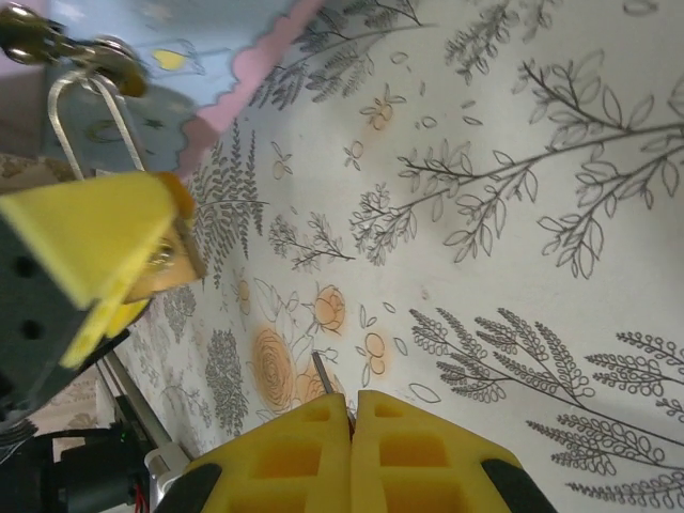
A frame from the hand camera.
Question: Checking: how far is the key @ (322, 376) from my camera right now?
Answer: Around 6.3 inches.

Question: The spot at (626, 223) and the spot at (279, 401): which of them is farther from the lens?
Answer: The spot at (279, 401) is more distant.

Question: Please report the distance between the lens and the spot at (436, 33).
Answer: It's roughly 4.4 inches from the lens.

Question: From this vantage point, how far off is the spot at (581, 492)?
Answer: 3.4 inches from the camera.

